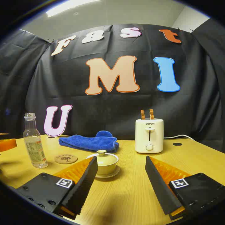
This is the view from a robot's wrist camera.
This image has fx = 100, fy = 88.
Prompt: what is distance of the teacup at pixel (105,162) to the camera
Response: 22.0 centimetres.

Prompt: what is distance of the round cork coaster at pixel (66,158) to the camera
Response: 33.0 centimetres.

Prompt: what is distance of the cream toaster at pixel (149,136) to the camera
Response: 38.8 centimetres.

